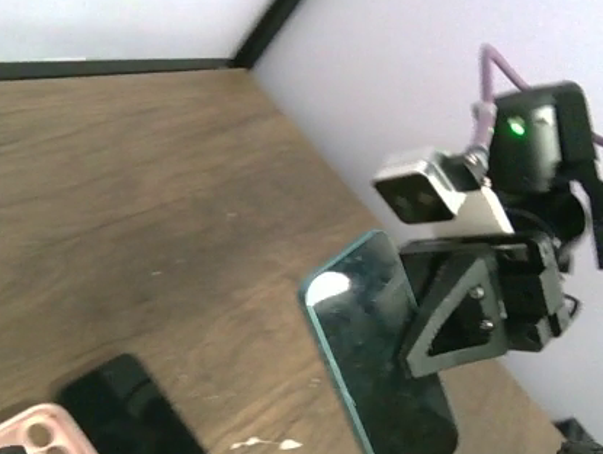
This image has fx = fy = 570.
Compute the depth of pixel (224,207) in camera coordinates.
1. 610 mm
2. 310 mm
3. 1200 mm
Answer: 1
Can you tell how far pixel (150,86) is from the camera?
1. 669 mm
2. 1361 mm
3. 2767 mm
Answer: 1
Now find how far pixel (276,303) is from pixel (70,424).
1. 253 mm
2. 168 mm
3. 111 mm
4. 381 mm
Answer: 1
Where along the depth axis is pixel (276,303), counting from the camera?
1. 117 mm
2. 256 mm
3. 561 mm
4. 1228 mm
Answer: 3
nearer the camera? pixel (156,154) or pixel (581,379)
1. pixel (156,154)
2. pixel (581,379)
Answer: 1
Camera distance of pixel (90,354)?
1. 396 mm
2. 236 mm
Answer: 1
